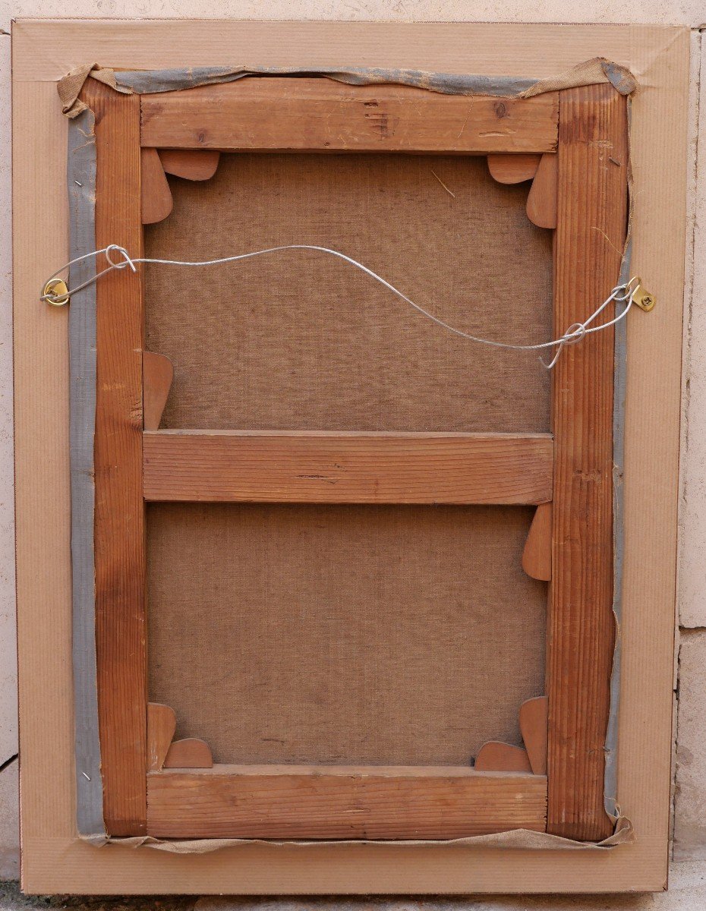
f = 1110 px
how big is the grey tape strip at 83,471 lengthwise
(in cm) Approximately 54.4 cm.
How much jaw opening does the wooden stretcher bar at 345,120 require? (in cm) Roughly 4.6 cm.
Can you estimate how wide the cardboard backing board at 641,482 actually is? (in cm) About 51.3 cm.
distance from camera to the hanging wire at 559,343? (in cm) I'd estimate 84.0 cm.
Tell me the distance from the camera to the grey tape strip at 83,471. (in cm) Around 84.3 cm.
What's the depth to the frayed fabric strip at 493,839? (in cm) 84.9 cm or so.
